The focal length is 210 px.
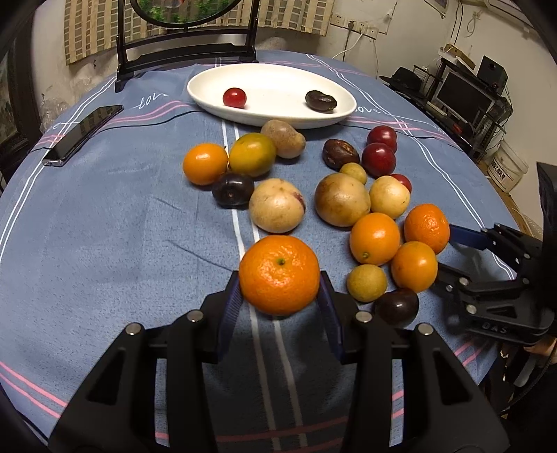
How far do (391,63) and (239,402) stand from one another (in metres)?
1.70

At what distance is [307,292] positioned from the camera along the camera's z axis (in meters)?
0.10

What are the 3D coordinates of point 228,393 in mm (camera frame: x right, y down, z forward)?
(-26, 90, 82)

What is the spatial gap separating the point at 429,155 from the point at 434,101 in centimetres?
148.1

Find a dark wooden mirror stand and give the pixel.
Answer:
(184, 52)

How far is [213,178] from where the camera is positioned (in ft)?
0.53

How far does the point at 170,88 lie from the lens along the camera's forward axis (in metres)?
0.30

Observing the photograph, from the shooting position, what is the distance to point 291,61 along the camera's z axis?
47.7 cm

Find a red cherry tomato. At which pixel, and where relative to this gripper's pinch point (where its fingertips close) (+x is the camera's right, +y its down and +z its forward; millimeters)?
(235, 97), offset (-54, -190, 102)

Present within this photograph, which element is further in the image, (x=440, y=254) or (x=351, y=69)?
(x=351, y=69)

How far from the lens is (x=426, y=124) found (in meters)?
0.36

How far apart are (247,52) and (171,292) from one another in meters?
0.57

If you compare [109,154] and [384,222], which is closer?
[384,222]

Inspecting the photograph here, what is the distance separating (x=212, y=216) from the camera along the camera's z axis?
0.496 feet

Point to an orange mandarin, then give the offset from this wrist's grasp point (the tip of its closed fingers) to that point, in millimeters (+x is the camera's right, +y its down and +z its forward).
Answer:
[279,274], offset (1, -10, -33)

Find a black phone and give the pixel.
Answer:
[82,134]

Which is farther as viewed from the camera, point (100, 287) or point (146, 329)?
point (100, 287)

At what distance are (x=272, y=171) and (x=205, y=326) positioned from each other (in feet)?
0.50

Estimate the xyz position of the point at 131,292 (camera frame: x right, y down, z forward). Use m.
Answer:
(-0.094, 0.046, 0.107)

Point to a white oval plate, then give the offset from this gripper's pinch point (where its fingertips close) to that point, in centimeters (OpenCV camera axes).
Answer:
(322,81), offset (8.1, -29.1, 19.7)

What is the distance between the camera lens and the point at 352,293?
12.2 cm

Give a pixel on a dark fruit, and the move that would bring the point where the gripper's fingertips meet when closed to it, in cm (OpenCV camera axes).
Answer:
(320, 101), offset (6.0, -20.5, 13.7)

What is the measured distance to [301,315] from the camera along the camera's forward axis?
119 mm
